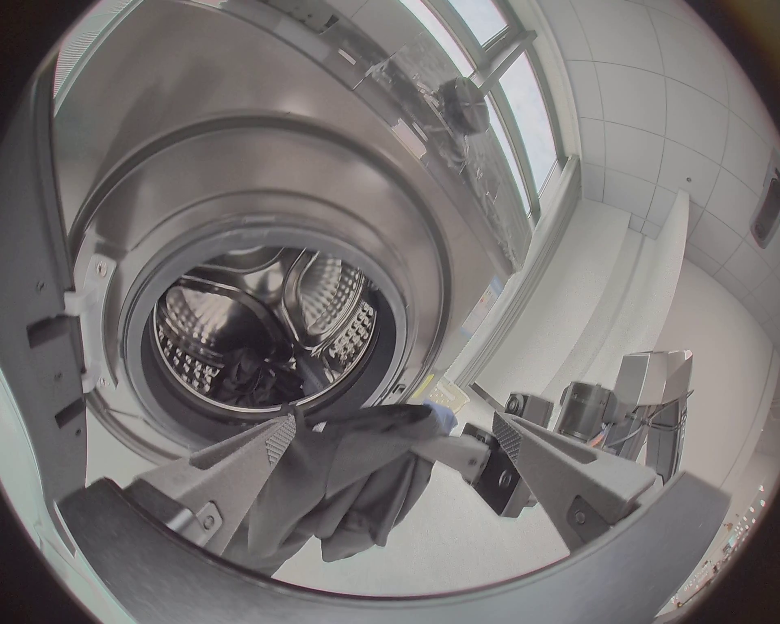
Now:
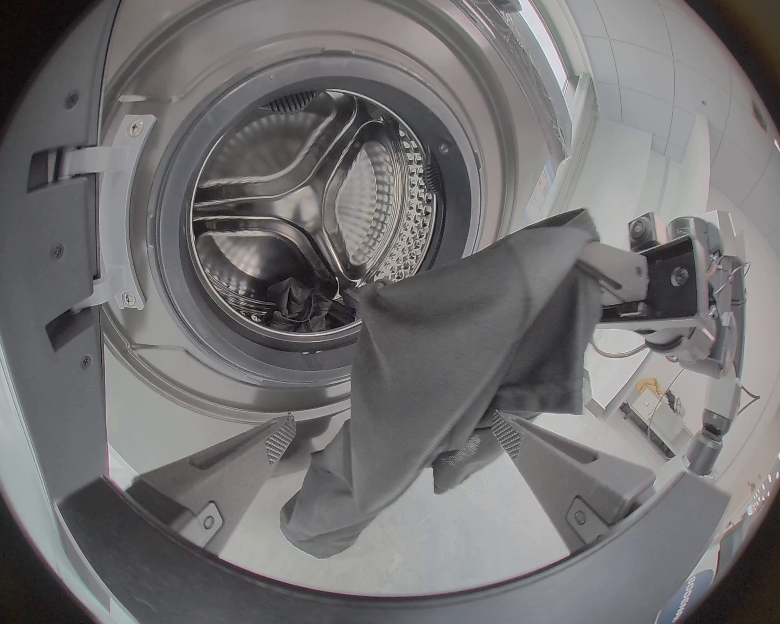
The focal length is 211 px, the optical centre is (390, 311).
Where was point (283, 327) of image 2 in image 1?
[229, 396]
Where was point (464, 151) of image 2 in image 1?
[387, 295]
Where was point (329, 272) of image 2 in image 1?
[285, 339]
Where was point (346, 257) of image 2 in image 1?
[303, 327]
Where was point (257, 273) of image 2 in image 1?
[218, 330]
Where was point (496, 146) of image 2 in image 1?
[429, 281]
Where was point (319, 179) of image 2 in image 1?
[285, 259]
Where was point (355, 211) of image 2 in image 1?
[316, 292]
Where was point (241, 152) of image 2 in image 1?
hidden
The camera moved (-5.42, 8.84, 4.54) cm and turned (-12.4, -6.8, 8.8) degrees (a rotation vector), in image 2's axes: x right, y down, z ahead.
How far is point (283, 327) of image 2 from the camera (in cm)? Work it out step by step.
Match in image 1: (229, 396)
Lens distortion: too large to triangulate
Estimated depth ≈ 31.0 cm
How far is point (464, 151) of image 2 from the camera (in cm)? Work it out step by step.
Match in image 1: (387, 295)
Lens distortion: too large to triangulate
Estimated depth ≈ 16.5 cm
